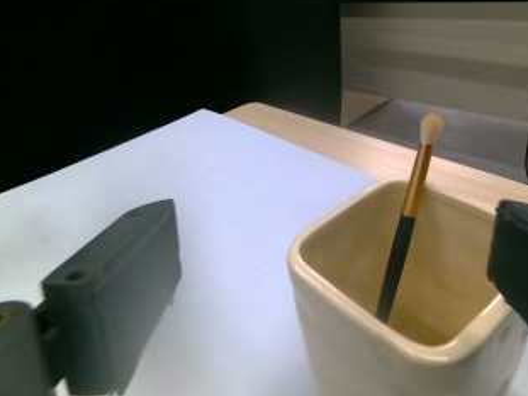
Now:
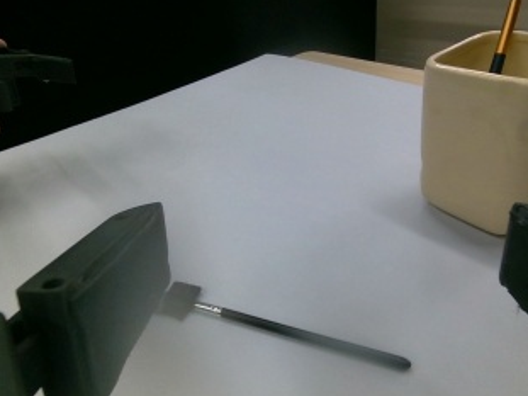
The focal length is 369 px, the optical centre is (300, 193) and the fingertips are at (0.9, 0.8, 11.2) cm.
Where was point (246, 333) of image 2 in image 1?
out of view
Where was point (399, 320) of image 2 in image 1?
out of view
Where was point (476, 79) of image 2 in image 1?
[348, 319]
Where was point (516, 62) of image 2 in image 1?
[434, 223]
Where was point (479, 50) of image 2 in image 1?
[384, 199]
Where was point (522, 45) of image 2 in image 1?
[437, 203]
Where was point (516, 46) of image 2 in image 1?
[431, 203]
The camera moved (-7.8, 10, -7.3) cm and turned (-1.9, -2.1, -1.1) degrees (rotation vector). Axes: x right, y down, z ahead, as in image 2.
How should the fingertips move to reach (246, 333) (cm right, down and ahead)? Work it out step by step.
In image 1: out of view, so can't triangulate
Depth ≈ 21.8 cm
Right of the camera = (x − centre x) × depth / focal length = (246 − 300) × 21.8 / 369 = -3.2 cm
Down from the camera = (y − centre y) × depth / focal length = (333 − 193) × 21.8 / 369 = 8.3 cm
Offset = (right, down, depth) − fingertips = (-3.2, 8.3, 21.8) − (0.9, 0.8, 11.2) = (-4.1, 7.5, 10.6) cm
Between the fingers? no
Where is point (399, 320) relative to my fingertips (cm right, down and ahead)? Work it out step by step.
In image 1: out of view, so can't triangulate
Depth ≈ 20.9 cm
Right of the camera = (x − centre x) × depth / focal length = (399 − 300) × 20.9 / 369 = 5.6 cm
Down from the camera = (y − centre y) × depth / focal length = (320 − 193) × 20.9 / 369 = 7.2 cm
Offset = (right, down, depth) − fingertips = (5.6, 7.2, 20.9) − (0.9, 0.8, 11.2) = (4.7, 6.4, 9.7) cm
Between the fingers? no
